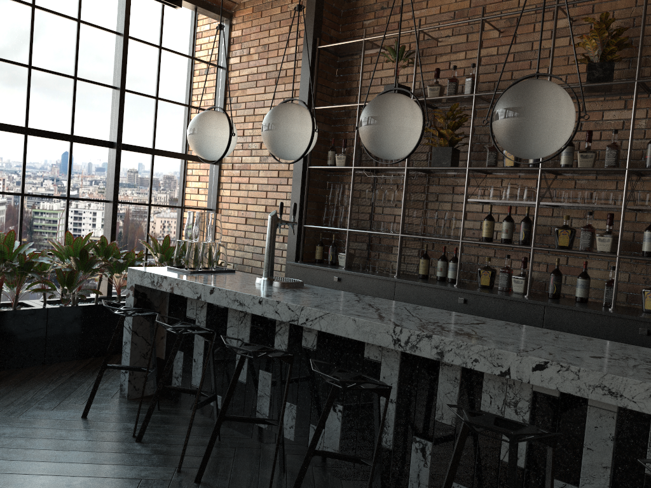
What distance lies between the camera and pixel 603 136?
13.5ft

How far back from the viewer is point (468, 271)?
4.79m

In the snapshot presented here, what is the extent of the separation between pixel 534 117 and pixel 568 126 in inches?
6.1

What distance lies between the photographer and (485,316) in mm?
4155

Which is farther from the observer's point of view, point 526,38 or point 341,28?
point 341,28

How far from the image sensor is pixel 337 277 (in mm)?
5029

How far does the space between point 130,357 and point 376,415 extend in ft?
6.77

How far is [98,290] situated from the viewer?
4.99 m

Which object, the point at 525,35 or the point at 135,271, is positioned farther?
the point at 525,35

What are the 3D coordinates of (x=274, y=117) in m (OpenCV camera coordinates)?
(-0.29, -0.73, 3.25)

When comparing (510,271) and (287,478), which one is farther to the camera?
(510,271)

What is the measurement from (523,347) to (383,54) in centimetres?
350

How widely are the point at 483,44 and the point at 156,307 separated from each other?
11.0 ft

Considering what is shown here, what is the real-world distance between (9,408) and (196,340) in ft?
3.95

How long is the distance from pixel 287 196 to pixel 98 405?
8.76 ft

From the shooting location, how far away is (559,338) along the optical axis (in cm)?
249

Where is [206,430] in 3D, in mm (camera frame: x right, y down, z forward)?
(-722, 1136, 3432)

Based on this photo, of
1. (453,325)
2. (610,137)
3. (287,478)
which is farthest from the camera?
(610,137)

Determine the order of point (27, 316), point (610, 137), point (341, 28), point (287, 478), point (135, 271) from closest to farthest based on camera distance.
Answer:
1. point (287, 478)
2. point (135, 271)
3. point (610, 137)
4. point (27, 316)
5. point (341, 28)

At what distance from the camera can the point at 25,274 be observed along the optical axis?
14.4 ft

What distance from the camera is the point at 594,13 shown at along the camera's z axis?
4.18 metres

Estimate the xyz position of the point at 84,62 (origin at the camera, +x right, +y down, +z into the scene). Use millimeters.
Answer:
(-2175, -1636, 5083)

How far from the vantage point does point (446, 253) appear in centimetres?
491
